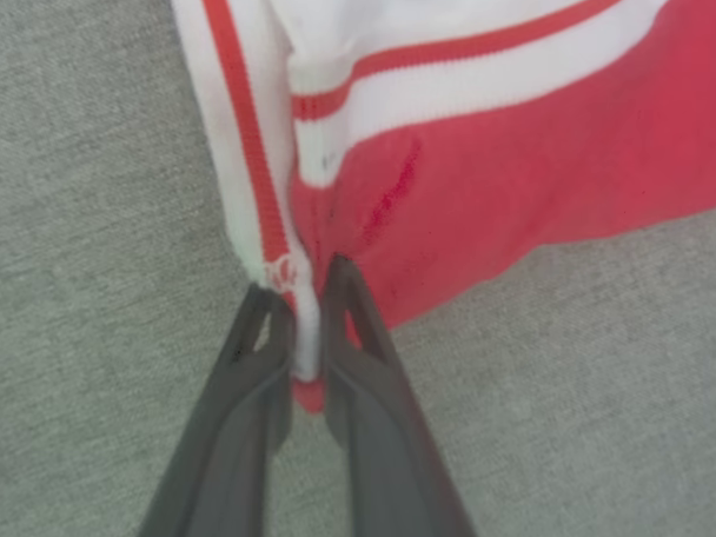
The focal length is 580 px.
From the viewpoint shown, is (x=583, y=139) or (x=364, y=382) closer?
(x=364, y=382)

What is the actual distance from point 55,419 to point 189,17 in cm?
9.4

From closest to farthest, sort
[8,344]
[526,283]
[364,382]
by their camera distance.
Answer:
[364,382] → [8,344] → [526,283]

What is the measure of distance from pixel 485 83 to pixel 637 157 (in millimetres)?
46

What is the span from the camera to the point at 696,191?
0.501ft

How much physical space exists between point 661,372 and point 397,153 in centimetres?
9.6

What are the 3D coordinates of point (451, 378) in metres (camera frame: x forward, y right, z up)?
(0.146, 0.023, -0.027)

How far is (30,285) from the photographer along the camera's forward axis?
0.412 feet

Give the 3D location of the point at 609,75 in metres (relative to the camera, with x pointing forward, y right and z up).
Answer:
(0.137, 0.061, 0.046)

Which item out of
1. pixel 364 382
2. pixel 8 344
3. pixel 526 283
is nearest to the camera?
pixel 364 382

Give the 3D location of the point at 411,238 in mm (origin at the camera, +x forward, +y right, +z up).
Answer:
(129, 12, 7)

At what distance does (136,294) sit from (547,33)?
0.11 meters

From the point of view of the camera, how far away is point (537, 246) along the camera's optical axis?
14.6cm

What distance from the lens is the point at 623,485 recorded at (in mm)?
161

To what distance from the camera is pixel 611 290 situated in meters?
0.15

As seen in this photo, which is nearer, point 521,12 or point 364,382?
point 364,382

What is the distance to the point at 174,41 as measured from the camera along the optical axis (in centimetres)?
13.0

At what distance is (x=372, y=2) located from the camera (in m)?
0.12

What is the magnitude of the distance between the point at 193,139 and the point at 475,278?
0.248ft

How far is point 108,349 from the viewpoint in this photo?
0.13 m

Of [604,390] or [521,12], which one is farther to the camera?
[604,390]

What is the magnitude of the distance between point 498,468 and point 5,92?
0.494ft

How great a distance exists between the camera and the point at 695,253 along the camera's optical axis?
0.515ft
